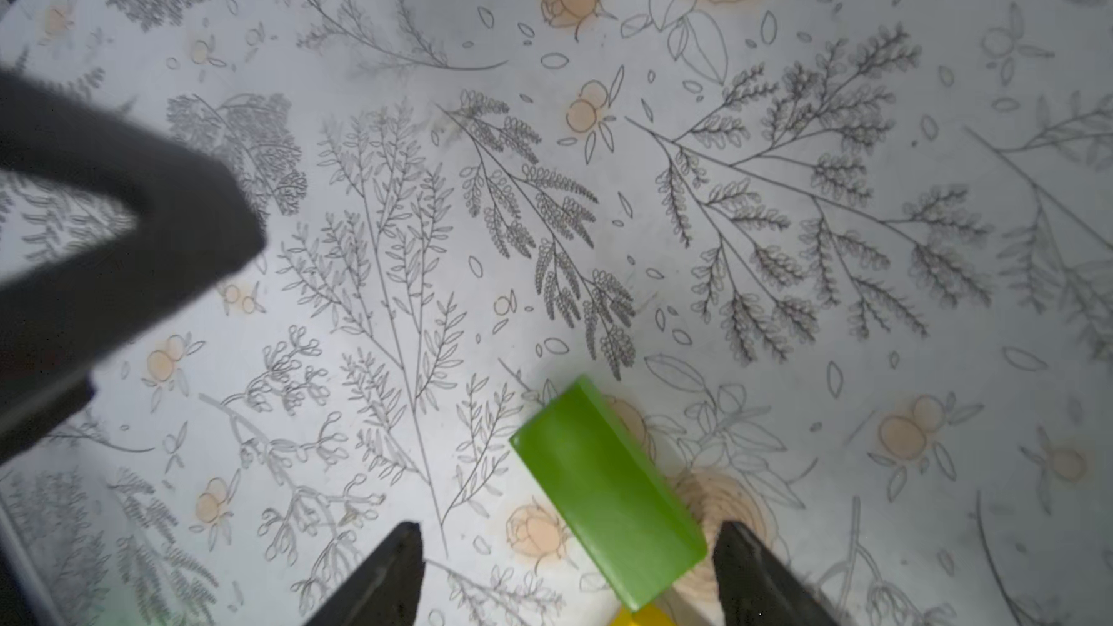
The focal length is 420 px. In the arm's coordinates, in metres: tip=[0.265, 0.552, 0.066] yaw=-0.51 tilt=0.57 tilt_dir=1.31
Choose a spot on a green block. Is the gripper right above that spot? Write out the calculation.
Green block: at (639, 533)
Where the gripper would land: (587, 499)
Gap right in the picture ≈ 0.015 m
Gap up in the picture ≈ -0.009 m
Picture right, in the arm's axes = (cos(yaw), sin(yaw)) = (cos(-0.51), sin(-0.51)) = (0.873, -0.488)
Picture up, in the arm's axes = (-sin(yaw), cos(yaw)) = (0.488, 0.873)
Move = gap right × picture right + gap up × picture up = 0.015 × (0.873, -0.488) + (-0.009) × (0.488, 0.873) = (0.009, -0.015) m
Goal = tip + move = (0.265, 0.552) + (0.009, -0.015) = (0.274, 0.537) m
Length of the move = √(0.009² + (-0.015)²) = 0.017 m
Lined up (within 0.02 m)? 0.017 < 0.02, so yes
